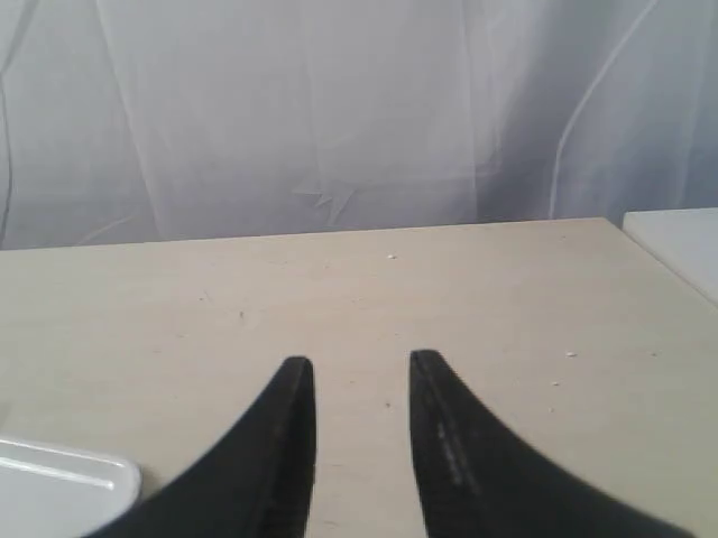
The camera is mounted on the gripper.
Q1. Which way to the white tray at (61, 492) from the tool tip, left or right?
A1. Left.

Q2. In the gripper's own frame, what's the up/down move from the current aim to the white tray at (61, 492)?
A2. Down: 198 mm.

Q3. By how much should the gripper move forward to bring its tips level with the white tray at (61, 492)?
A3. 180 mm.

